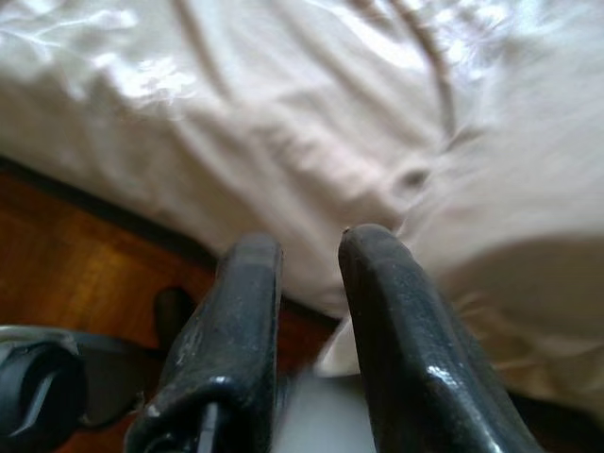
[request] What's the depth to point (396, 54)?
1) 0.153m
2) 0.277m
[reply] 2
[request] Point (440, 203): less than 0.099m from camera?
1) Yes
2) No
[reply] 2
[request] How much distance separates the camera from point (210, 102)?
1) 0.283m
2) 0.153m
[reply] 1
[request] I need the depth offset of point (578, 222) relative to point (482, 357), please.
1) 0.107m
2) 0.165m
[reply] 1
[request] What's the 3D distance point (396, 54) to point (210, 102)?
1) 0.261m
2) 0.141m
[reply] 2
[request] Which is at a greater distance from the camera, point (366, 227) or point (300, 164)?
1) point (300, 164)
2) point (366, 227)
[reply] 1
